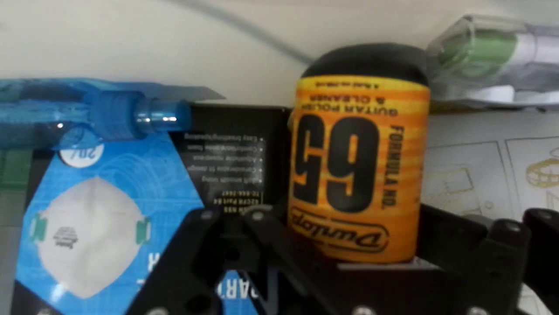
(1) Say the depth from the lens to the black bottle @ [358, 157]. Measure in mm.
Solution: 104 millimetres
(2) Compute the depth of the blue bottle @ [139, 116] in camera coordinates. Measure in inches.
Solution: 5.4 inches
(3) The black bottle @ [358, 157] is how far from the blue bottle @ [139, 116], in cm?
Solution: 9.4 centimetres
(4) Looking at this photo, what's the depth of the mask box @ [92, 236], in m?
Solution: 0.171 metres
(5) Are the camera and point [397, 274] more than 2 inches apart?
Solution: Yep
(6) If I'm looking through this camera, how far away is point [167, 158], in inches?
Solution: 6.9 inches
